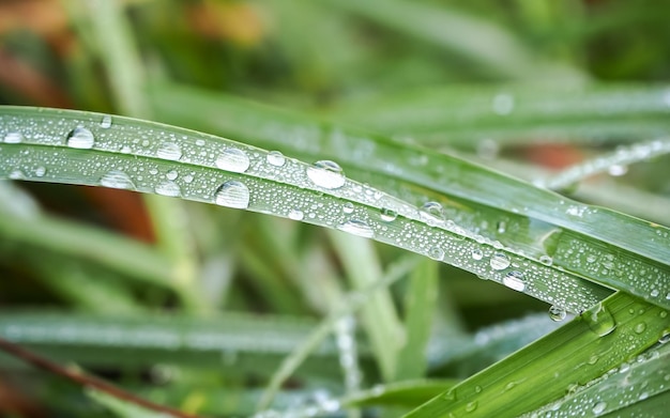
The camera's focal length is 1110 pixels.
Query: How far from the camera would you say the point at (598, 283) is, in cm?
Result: 8.9 centimetres
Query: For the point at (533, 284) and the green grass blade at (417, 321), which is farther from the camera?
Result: the green grass blade at (417, 321)
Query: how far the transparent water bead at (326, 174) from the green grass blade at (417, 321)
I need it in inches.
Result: 0.9 inches
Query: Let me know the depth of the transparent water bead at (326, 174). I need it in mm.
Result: 92 millimetres
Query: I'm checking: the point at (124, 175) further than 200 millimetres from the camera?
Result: no
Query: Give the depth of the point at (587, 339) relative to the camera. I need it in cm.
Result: 8.9 centimetres
